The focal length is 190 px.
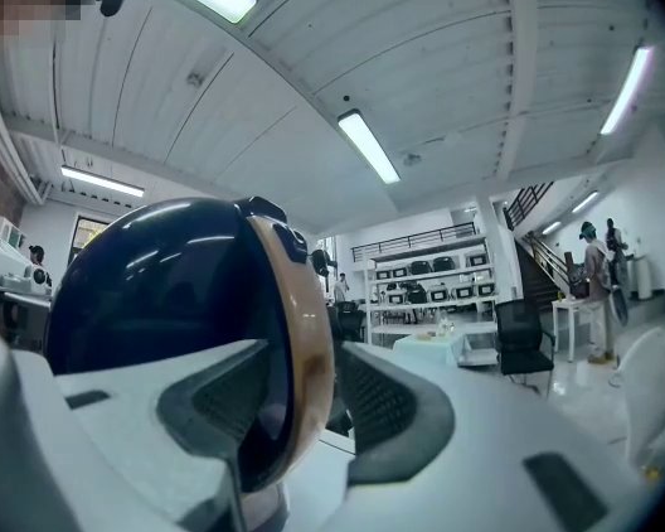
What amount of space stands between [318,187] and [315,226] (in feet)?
4.961

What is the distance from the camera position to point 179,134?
4.400 ft

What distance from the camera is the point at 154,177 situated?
64.30 inches

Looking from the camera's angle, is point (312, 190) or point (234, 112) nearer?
point (234, 112)

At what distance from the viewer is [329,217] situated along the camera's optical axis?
377.2cm

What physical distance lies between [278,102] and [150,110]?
1.277 metres

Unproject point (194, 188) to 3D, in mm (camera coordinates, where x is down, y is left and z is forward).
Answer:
(-1065, 1890, 2088)

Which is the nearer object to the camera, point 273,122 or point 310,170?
point 273,122

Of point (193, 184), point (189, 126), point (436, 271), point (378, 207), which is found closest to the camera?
point (189, 126)

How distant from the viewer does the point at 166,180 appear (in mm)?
1771

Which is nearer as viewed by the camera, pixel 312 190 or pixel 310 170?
pixel 310 170

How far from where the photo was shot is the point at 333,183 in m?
2.650

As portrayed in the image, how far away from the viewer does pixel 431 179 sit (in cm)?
269.7

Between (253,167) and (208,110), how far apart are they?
938 millimetres

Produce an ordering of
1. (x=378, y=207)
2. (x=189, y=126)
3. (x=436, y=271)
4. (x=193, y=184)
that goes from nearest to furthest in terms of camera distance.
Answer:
1. (x=189, y=126)
2. (x=193, y=184)
3. (x=436, y=271)
4. (x=378, y=207)

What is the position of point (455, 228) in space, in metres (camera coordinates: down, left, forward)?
(-1.444, -5.109, 7.232)

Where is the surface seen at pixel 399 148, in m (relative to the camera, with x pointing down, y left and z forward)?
(-1.402, -0.854, 2.033)

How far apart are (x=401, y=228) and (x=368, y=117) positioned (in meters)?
6.805

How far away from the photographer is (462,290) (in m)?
2.464

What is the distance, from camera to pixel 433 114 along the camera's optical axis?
151.9cm

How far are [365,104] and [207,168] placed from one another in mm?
2046

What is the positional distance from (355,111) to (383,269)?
2380 mm

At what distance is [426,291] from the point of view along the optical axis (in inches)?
108.30
